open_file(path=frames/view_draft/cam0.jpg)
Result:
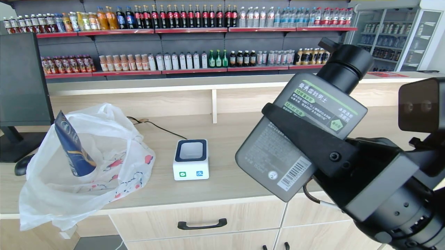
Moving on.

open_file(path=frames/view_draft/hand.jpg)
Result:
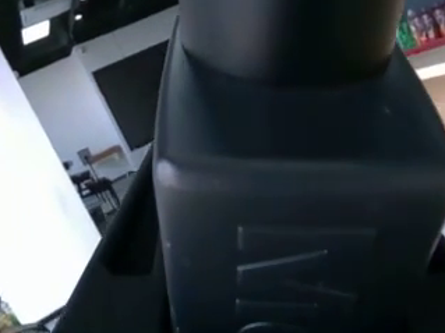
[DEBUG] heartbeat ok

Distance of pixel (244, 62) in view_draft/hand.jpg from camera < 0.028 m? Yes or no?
No.
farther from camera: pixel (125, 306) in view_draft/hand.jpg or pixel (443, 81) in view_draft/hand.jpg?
pixel (443, 81) in view_draft/hand.jpg
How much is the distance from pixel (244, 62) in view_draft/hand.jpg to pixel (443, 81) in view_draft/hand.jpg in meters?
0.860
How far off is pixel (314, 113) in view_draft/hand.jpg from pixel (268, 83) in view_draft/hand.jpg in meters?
0.008
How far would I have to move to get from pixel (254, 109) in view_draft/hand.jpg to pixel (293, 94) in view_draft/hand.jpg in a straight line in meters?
0.006
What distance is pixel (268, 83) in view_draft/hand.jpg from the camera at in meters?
0.063
